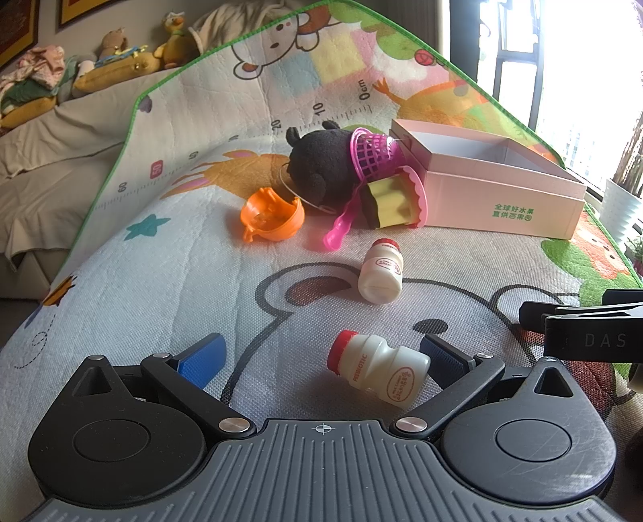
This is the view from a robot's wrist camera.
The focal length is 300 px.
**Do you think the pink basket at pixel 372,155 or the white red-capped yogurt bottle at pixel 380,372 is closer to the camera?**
It looks like the white red-capped yogurt bottle is nearer.

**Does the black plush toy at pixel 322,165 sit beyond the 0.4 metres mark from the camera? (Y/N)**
N

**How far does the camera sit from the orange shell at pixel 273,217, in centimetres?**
23.5 centimetres, roughly.

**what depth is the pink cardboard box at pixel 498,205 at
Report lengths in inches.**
The camera is 9.5 inches from the pink cardboard box at pixel 498,205.

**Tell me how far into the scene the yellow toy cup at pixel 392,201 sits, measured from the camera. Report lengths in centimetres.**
Depth: 22.8 centimetres.

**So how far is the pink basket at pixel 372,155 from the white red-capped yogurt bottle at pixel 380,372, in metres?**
The distance is about 0.211 metres.

